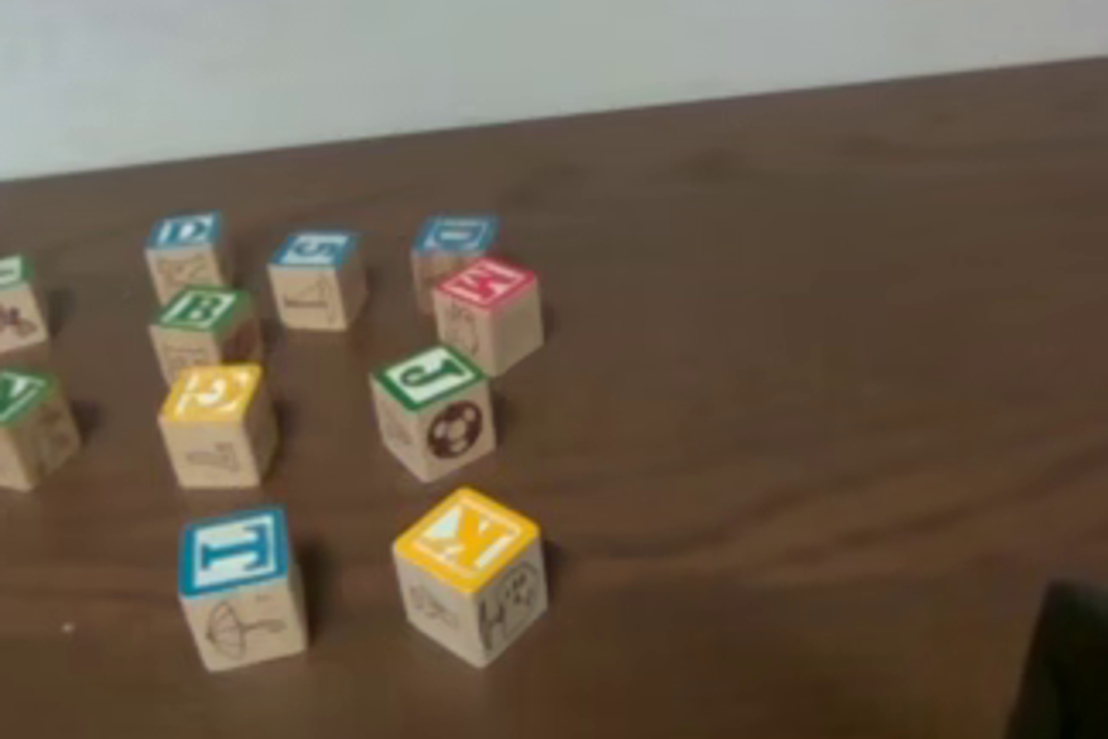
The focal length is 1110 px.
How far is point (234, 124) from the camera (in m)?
0.623
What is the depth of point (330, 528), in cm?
35.8
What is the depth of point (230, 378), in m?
0.383
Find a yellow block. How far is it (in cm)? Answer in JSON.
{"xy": [470, 532], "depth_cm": 30.4}
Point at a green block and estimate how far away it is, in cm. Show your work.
Location: (432, 374)
Edges: (390, 393), (469, 360)
Size in the image = sqrt((469 - 390)^2 + (393 - 360)^2) = 86 px
True size: about 2.9 cm
Distance from the camera = focal length * true size / size in the image = 1110 * 2.9 / 86 = 37.4 cm
